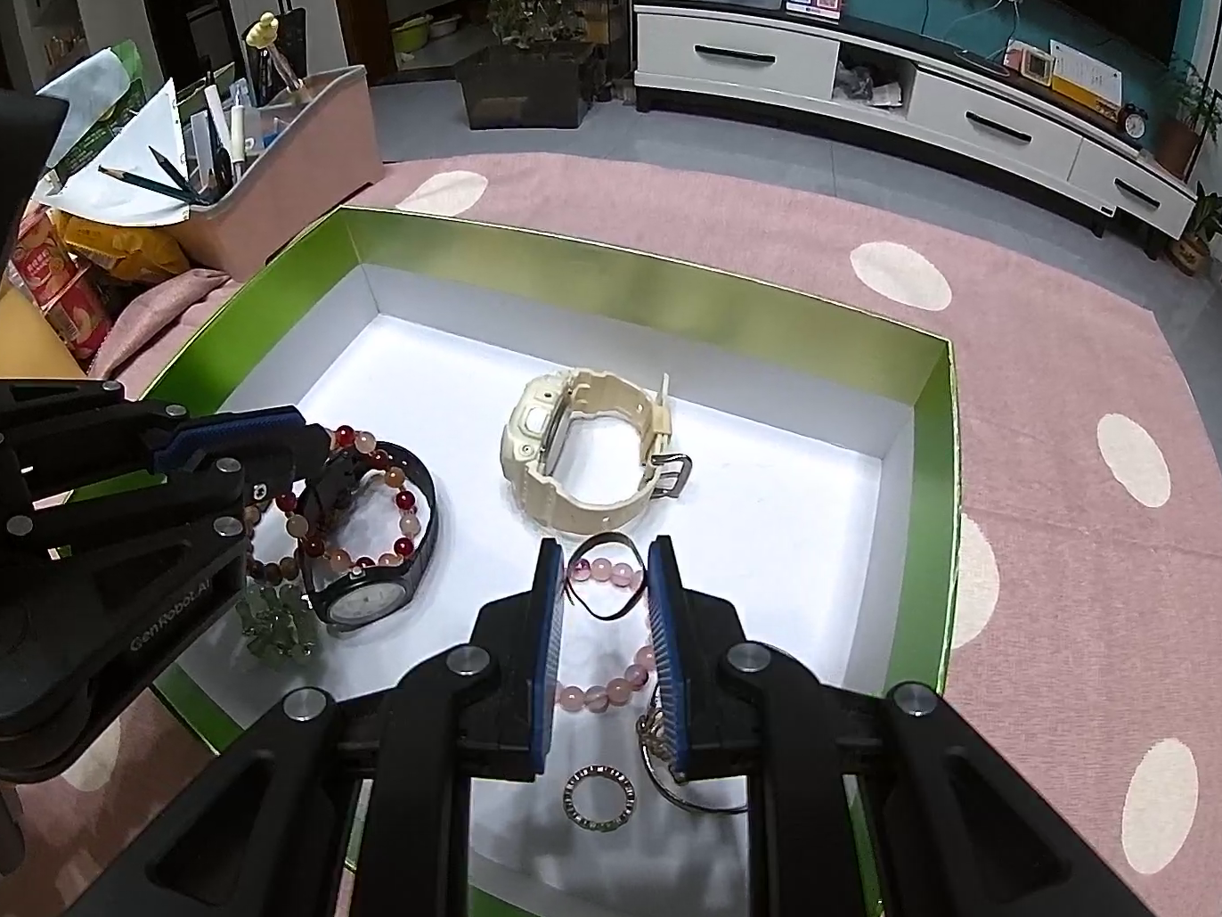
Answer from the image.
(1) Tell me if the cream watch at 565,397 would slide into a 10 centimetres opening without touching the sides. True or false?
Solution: true
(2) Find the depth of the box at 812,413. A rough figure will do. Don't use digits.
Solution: twenty-two centimetres
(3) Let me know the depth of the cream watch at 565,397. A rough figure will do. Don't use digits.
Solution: twenty centimetres
